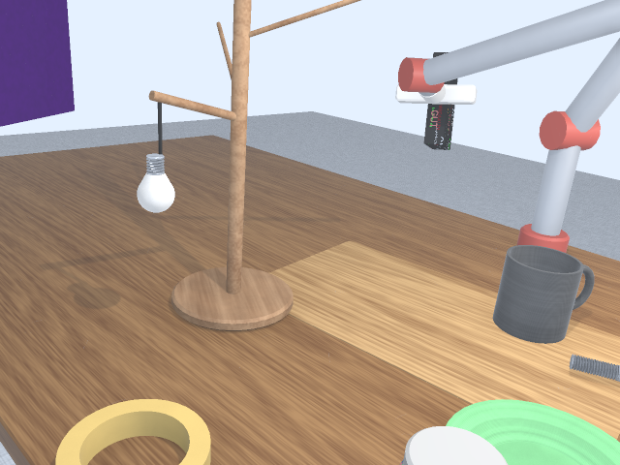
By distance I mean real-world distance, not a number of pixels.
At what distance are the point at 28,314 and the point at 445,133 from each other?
2.798ft

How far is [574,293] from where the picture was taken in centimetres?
61.9

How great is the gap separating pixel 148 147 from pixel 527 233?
0.909m

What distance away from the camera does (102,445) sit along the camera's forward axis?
430 millimetres

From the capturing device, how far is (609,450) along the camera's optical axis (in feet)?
1.469

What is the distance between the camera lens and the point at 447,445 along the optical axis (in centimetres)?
31.4

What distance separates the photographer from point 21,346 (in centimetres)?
55.0

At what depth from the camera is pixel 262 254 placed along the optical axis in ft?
2.656

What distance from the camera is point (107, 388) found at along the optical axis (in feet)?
1.638

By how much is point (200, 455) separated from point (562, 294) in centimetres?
42.0

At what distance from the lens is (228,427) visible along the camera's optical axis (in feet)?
1.524

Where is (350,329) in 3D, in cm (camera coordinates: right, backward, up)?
(4.5, -62.6, -10.9)

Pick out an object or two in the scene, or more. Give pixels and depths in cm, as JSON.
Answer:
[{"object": "bulb", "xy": [155, 186], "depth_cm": 52.4}, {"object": "mug", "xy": [540, 293], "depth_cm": 61.1}]

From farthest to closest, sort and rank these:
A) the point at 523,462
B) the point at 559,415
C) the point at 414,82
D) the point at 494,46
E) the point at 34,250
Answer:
the point at 414,82 → the point at 494,46 → the point at 34,250 → the point at 559,415 → the point at 523,462

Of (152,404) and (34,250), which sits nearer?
(152,404)

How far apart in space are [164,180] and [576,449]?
42.7 cm

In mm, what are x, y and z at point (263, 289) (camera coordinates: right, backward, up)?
(-56, -672, -68)
